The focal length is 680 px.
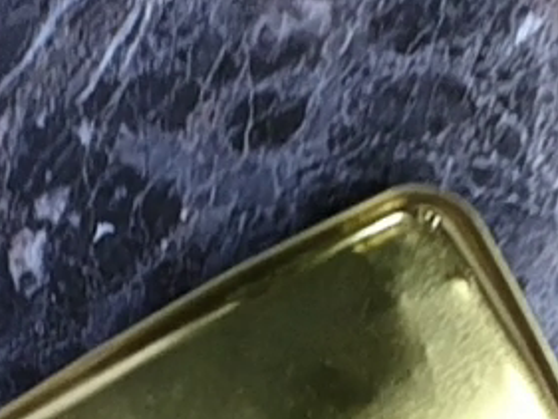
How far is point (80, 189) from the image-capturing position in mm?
167

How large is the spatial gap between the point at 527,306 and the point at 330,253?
4.6 centimetres

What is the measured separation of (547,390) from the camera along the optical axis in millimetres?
144

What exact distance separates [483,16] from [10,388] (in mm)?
152

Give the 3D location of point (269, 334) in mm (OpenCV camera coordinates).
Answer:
(-2, 29, 157)

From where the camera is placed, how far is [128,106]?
0.17 meters

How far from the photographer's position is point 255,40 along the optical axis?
0.16m

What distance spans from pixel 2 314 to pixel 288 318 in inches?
3.00

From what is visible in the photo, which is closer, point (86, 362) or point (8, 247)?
point (86, 362)

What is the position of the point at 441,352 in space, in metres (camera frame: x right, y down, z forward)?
(0.037, 0.033, 0.150)

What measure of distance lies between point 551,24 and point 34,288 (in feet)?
0.47

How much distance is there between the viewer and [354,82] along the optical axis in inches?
6.28

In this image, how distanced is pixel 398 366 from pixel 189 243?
0.06 m

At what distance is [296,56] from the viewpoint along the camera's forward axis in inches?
6.37

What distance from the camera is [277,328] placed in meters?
0.16

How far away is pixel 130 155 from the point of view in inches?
6.54

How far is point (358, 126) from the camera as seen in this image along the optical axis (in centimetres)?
15.8

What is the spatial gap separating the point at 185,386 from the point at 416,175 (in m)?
0.07

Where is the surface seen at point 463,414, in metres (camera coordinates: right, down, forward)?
(0.042, 0.047, 0.148)
